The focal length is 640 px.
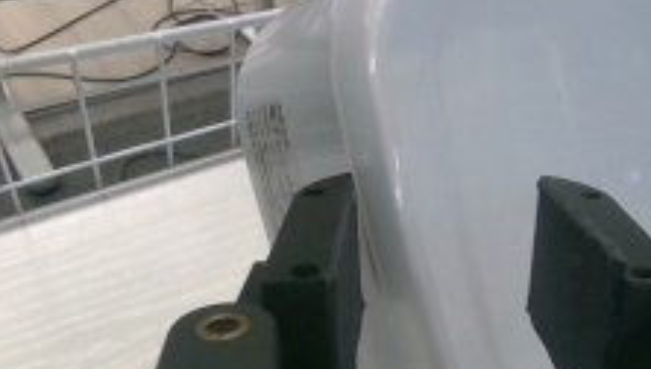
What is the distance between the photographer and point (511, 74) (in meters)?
0.128

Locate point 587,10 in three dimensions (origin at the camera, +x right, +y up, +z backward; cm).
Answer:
(5.9, 3.9, -14.2)

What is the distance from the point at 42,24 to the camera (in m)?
1.976

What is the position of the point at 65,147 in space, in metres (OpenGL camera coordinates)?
(-0.608, 0.082, -1.610)

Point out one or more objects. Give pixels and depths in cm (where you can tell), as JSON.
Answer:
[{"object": "low white wire fence", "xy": [4, 130]}, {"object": "tub", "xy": [546, 86], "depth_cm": 13.5}]

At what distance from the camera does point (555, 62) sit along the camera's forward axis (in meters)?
0.137

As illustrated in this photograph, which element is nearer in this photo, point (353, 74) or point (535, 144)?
point (353, 74)

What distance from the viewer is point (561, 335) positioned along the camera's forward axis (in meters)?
0.086

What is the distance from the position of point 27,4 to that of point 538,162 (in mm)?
2179

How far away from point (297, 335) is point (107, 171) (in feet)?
5.059

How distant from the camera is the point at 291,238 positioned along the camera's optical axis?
89 millimetres

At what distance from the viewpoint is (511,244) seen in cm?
12.5

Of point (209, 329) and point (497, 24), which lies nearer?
point (209, 329)

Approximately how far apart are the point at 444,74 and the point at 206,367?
7.2 centimetres

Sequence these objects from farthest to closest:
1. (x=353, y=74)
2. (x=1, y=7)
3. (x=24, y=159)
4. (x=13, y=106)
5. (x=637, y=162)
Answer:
(x=1, y=7) → (x=13, y=106) → (x=24, y=159) → (x=637, y=162) → (x=353, y=74)

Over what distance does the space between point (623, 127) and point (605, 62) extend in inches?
0.69

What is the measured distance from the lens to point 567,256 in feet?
0.280

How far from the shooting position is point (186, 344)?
71 mm
